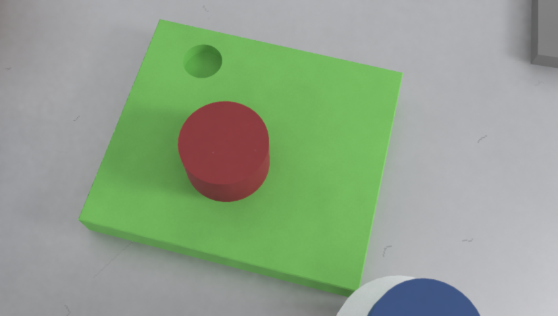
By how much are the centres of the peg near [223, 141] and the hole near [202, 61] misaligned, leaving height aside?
54 mm

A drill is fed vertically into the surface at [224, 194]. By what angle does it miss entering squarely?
90 degrees

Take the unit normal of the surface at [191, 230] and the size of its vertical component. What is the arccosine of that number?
0 degrees

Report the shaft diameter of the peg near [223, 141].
37 mm

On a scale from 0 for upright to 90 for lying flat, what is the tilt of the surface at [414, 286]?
90 degrees

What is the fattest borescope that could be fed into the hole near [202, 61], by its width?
19 mm

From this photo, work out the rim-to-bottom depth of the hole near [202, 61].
7 mm

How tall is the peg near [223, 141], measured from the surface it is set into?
22 mm

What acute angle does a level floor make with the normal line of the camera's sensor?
67 degrees

